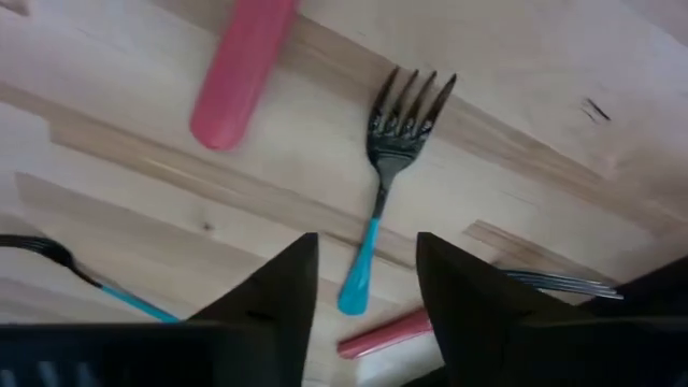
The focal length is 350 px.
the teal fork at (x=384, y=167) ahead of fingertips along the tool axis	4.1 cm
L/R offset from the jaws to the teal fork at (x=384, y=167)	right: 0.6 cm
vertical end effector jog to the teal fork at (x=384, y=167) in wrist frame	up: 1.4 cm
